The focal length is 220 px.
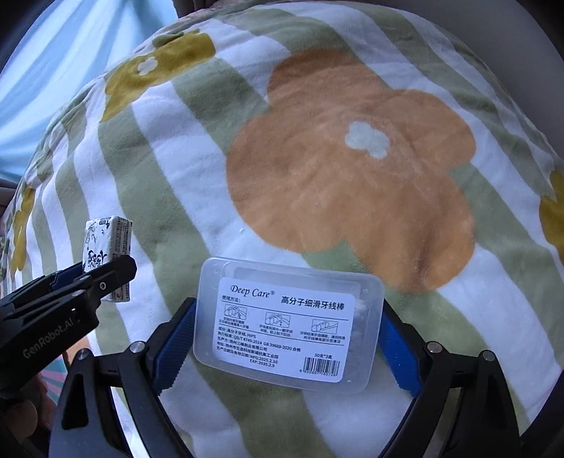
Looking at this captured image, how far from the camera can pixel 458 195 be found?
167 millimetres

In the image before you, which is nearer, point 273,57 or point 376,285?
point 376,285

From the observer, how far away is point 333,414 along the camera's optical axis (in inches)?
4.59

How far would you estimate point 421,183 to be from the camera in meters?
0.181

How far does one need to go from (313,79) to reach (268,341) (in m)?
0.280

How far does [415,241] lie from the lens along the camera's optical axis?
0.166 metres

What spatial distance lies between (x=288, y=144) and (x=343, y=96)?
97 millimetres

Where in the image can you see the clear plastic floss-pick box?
[288,320]

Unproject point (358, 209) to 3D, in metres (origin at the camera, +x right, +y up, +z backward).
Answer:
(0.066, 0.018, -0.183)

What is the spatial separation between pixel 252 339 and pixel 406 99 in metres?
0.298

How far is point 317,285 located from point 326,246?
0.296 feet

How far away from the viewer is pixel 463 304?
0.127 metres

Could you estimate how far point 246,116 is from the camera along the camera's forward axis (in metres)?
0.235

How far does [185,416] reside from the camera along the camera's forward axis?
151 millimetres

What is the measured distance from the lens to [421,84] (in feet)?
0.671

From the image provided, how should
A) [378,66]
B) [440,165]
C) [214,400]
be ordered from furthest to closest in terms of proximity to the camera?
[378,66], [440,165], [214,400]

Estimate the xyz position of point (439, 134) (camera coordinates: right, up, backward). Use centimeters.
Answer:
(18.2, 11.3, -18.9)
